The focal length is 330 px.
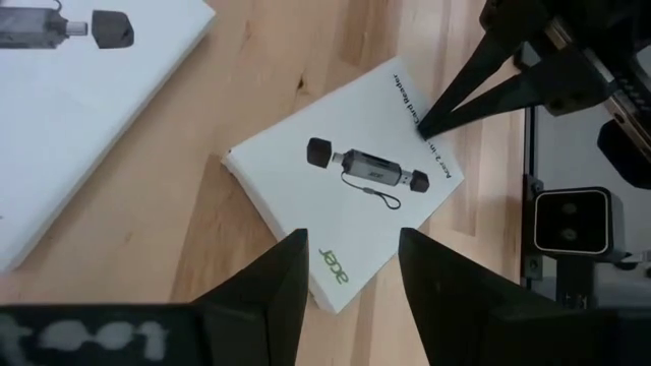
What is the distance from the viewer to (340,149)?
16.7cm

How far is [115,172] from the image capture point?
0.402ft

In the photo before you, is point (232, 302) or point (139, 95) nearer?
point (232, 302)

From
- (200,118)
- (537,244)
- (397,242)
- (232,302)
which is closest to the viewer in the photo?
(232,302)

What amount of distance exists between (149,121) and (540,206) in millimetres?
257

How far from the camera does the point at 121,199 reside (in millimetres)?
122

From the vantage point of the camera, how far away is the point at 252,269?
7.4 cm

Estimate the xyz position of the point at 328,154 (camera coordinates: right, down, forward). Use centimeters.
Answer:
(0.0, -1.6, 16.2)

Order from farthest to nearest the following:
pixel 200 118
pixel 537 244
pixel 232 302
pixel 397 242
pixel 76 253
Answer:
pixel 537 244
pixel 397 242
pixel 200 118
pixel 76 253
pixel 232 302

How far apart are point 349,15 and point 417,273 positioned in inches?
6.37

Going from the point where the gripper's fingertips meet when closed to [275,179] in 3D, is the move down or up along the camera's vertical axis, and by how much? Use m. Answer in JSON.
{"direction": "up", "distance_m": 0.022}

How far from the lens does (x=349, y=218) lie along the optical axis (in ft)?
0.535

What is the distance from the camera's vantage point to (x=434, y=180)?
202 mm

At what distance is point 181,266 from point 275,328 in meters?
0.083

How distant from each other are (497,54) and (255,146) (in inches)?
5.24

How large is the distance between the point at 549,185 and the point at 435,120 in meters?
0.161

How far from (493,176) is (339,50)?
146mm

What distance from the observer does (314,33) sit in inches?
7.00

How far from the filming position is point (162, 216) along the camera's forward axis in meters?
0.129

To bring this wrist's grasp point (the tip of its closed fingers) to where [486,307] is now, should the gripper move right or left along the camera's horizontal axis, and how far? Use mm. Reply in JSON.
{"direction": "right", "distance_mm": 19}

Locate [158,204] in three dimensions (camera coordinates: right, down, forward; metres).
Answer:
(-0.067, 0.007, 0.128)

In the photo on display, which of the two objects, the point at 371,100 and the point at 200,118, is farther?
the point at 371,100

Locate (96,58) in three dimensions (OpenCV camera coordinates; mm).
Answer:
(-79, -43, 110)

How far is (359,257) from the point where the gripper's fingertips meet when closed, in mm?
56

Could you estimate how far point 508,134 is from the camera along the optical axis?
0.849 feet

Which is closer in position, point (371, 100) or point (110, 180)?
point (110, 180)

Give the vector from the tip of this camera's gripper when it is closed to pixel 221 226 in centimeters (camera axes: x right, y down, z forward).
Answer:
(-5.5, -0.2, 3.0)
